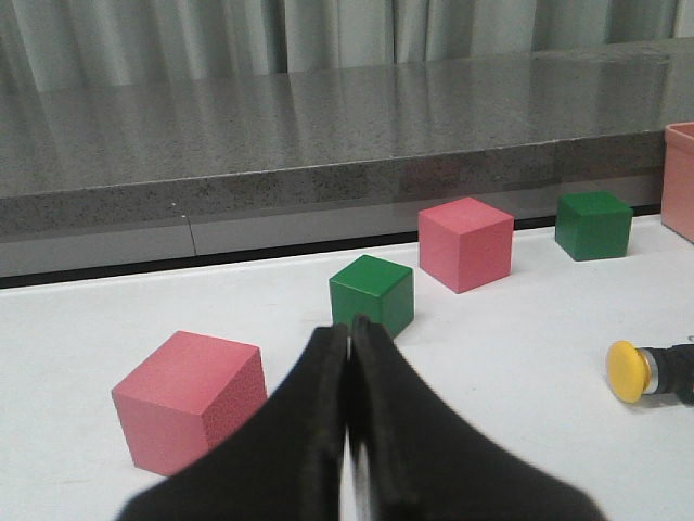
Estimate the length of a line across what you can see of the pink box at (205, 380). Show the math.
True size ~ 8.9 cm
Opposite edges: (130, 448), (247, 344)
Apparent size = sqrt((247 - 130)**2 + (448 - 344)**2) = 157 px
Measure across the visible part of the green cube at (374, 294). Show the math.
True size ~ 7.0 cm
Opposite edges: (330, 284), (413, 304)
Apparent size = sqrt((413 - 330)**2 + (304 - 284)**2) = 85 px
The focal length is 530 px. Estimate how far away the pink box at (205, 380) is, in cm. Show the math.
Depth = focal length * true size / apparent size = 530 * 8.9 / 157 = 30.0 cm
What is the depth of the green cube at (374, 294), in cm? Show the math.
Depth = focal length * true size / apparent size = 530 * 7.0 / 85 = 43.6 cm
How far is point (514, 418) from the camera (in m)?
0.340
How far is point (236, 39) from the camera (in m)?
1.033
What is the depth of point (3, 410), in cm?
37.9
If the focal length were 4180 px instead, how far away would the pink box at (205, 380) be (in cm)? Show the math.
Depth = focal length * true size / apparent size = 4180 * 8.9 / 157 = 237.0 cm
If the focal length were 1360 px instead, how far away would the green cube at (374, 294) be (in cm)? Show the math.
Depth = focal length * true size / apparent size = 1360 * 7.0 / 85 = 112.0 cm
